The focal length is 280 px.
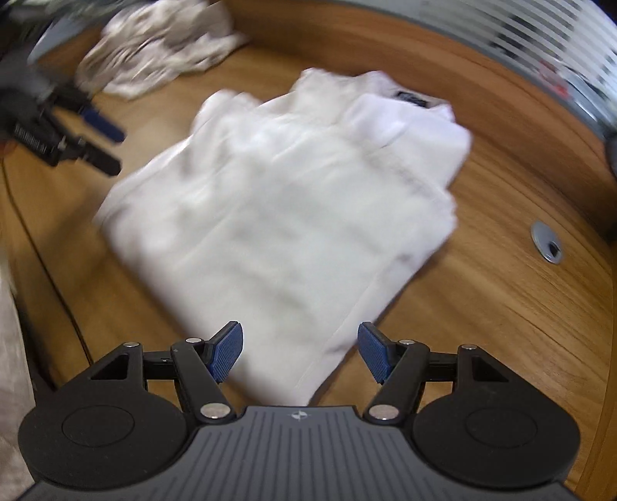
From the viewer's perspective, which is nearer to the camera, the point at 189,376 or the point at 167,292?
the point at 189,376

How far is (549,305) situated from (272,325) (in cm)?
28.3

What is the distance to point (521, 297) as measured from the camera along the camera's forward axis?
0.226 meters

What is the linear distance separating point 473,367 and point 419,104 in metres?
0.409

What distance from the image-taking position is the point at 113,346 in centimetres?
19.8

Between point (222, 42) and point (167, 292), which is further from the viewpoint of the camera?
point (222, 42)

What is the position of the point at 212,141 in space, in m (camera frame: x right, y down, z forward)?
(-0.092, -0.127, 0.275)

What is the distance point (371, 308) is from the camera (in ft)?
0.707

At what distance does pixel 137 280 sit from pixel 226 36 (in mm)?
539

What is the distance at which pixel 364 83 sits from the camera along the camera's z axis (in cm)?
35.5

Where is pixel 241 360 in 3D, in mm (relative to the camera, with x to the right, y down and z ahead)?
(-42, 70, 199)

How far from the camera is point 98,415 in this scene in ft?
0.153

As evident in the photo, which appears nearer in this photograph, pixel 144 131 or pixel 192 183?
pixel 192 183

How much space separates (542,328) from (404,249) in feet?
0.576

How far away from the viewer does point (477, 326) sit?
215mm

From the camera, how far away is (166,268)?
228 millimetres

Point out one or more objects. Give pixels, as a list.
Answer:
- thin cable [49,277]

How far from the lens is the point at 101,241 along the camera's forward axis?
0.816 ft
